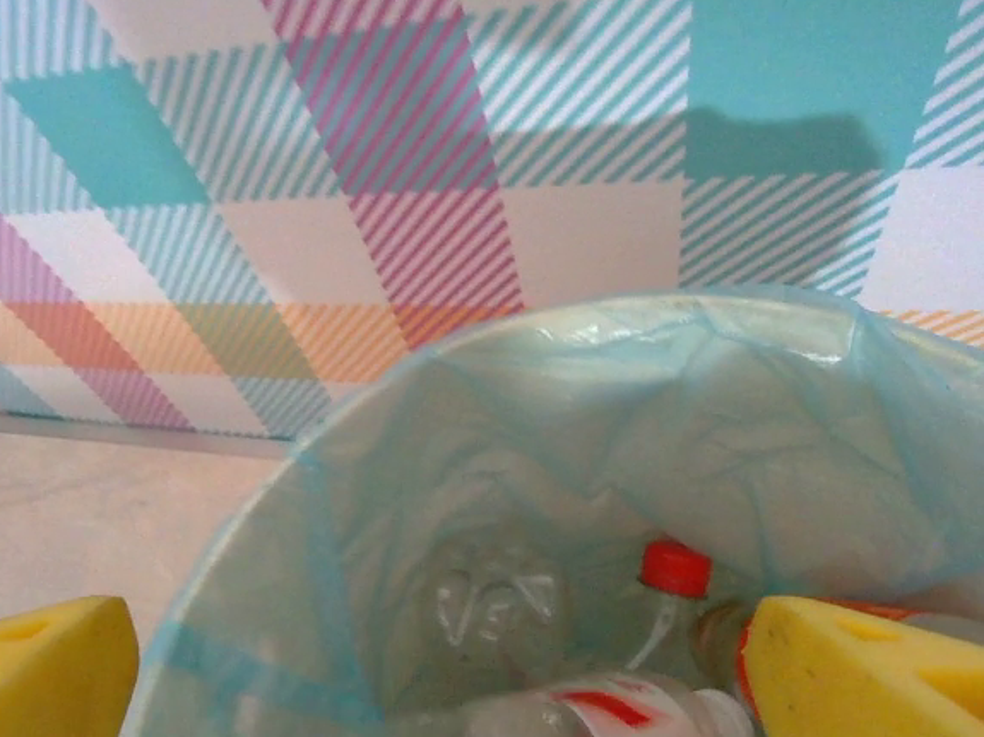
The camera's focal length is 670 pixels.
1. Would the bottle at (x=719, y=633) mostly fit inside a crop of the image's left half?
[1] yes [2] no
2
2. From the camera's view, which side of the gripper, left or right, is opposite the side the bottle at (x=719, y=633) is on?
[1] right [2] left
2
